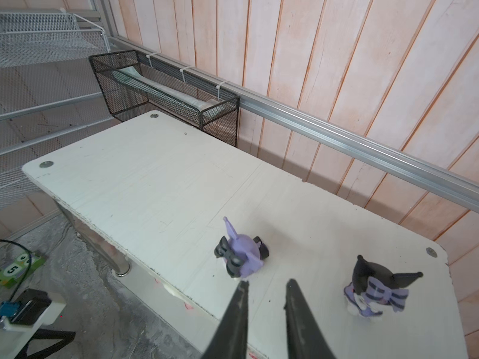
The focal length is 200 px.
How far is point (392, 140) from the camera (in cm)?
36.6
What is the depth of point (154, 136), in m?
0.331
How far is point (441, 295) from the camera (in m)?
0.209
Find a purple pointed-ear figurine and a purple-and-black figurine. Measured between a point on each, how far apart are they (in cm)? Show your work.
Purple pointed-ear figurine: at (243, 252), depth ≈ 16.5 cm
Purple-and-black figurine: at (375, 288), depth ≈ 15.5 cm
Difference in the image plane ≈ 10.6 cm
Depth difference = 16.5 − 15.5 = 1.0 cm
Total distance = √(difference in the image plane² + depth difference²) = √(10.6² + 1.0²) = 10.6 cm
